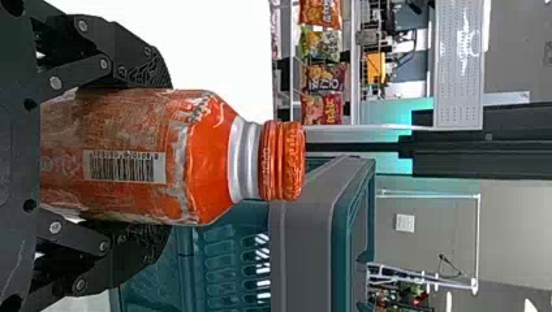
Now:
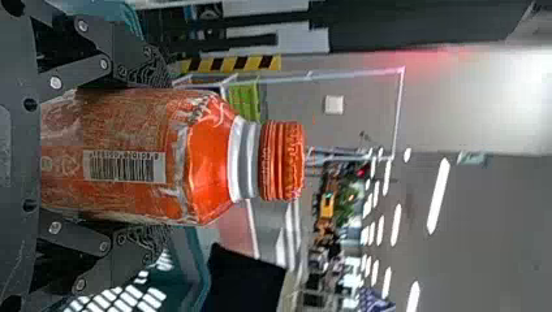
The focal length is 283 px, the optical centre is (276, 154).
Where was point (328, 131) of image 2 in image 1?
[399, 250]
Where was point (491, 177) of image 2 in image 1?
out of view
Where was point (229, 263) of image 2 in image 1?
out of view
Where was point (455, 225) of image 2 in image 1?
out of view
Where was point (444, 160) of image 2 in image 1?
[528, 302]
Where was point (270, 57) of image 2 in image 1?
hidden
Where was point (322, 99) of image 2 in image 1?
[393, 217]
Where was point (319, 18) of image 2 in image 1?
[407, 150]
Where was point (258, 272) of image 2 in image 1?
out of view
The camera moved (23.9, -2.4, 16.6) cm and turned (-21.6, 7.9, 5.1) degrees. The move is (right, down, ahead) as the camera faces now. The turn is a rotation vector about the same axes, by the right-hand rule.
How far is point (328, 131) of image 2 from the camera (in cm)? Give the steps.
Match in image 1: (399, 250)
Lens distortion: small
Corrected for the turn = (399, 250) rotated by (21.6, -7.9, -5.1) degrees = (353, 130)
Disparity in x = 353 − 328 = 25 px
Pixels from centre = 353 − 276 = 77 px
Depth = (focal length × move right − pixels from centre × move ahead) ÷ disparity = (283 × 23.9 − 77 × 16.6) ÷ 25 = (6763.7 − 1278.2) ÷ 25 = 5485.5 ÷ 25 = 219.4 cm
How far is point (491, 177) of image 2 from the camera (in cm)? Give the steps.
Match in image 1: out of view, so can't triangulate
Depth by eye ≈ 278.3 cm
